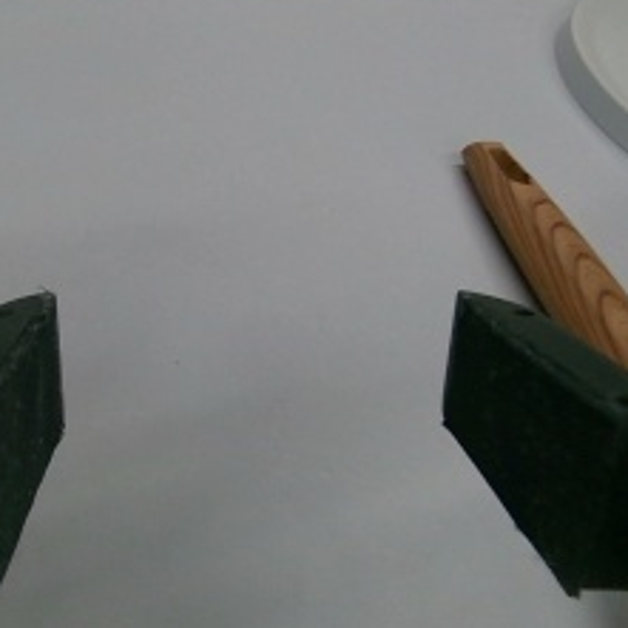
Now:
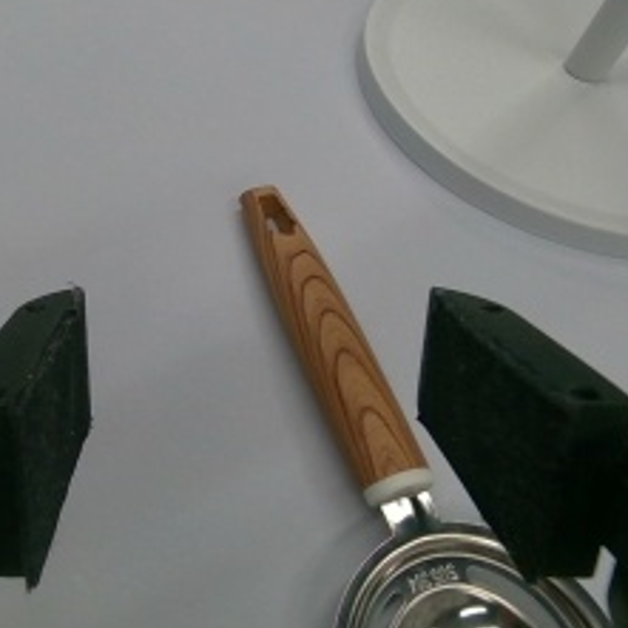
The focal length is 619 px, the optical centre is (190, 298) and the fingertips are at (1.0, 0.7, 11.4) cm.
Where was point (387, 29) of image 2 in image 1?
[592, 28]
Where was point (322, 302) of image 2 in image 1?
[575, 247]
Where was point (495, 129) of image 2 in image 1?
out of view
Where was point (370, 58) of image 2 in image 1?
[580, 49]
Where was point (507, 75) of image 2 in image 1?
out of view
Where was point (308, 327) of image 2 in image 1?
[562, 269]
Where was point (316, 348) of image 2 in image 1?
[574, 288]
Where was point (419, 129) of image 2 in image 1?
out of view
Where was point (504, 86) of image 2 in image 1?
out of view
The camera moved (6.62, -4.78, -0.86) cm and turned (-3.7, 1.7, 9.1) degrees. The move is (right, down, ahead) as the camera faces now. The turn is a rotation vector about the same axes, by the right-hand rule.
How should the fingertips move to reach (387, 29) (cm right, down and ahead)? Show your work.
Match in image 1: (592, 28)
Lens distortion: small
Without the rotation = (592, 28) rotated by (3.7, -1.7, -9.1) degrees = (528, -76)
Shift in x = 528 - 387 = 141 px
Pixels from centre = 528 - 190 = 338 px
Depth = (focal length · move right - pixels from centre · move ahead) / shift = (619 · 6.62 - 338 · (-0.86)) / 141 = (4097.78 - (-290.68)) / 141 = 4388.46 / 141 = 31.1 cm
Right of the camera = (x - centre x) · depth / focal length = (387 - 190) · 31.1 / 619 = 9.9 cm
Down from the camera = (y - centre y) · depth / focal length = (29 - 298) · 31.1 / 619 = -13.5 cm
Offset = (right, down, depth) - fingertips = (9.9, -13.5, 31.1) - (1.0, 0.7, 11.4) = (8.9, -14.2, 19.7) cm
Would closing now pinch that exact spot? no
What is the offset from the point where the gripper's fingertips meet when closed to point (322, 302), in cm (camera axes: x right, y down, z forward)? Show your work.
Match in image 1: (575, 247)
Lens distortion: small
Without the rotation = (575, 247) rotated by (3.7, -1.7, -9.1) degrees = (538, 149)
Shift in x = 538 - 322 = 216 px
Pixels from centre = 538 - 190 = 348 px
Depth = (focal length · move right - pixels from centre · move ahead) / shift = (619 · 6.62 - 348 · (-0.86)) / 216 = (4097.78 - (-299.28)) / 216 = 4397.06 / 216 = 20.4 cm
Right of the camera = (x - centre x) · depth / focal length = (322 - 190) · 20.4 / 619 = 4.4 cm
Down from the camera = (y - centre y) · depth / focal length = (302 - 298) · 20.4 / 619 = 0.1 cm
Offset = (right, down, depth) - fingertips = (4.4, 0.1, 20.4) - (1.0, 0.7, 11.4) = (3.4, -0.6, 9.0) cm
Would closing now pinch that exact spot? no
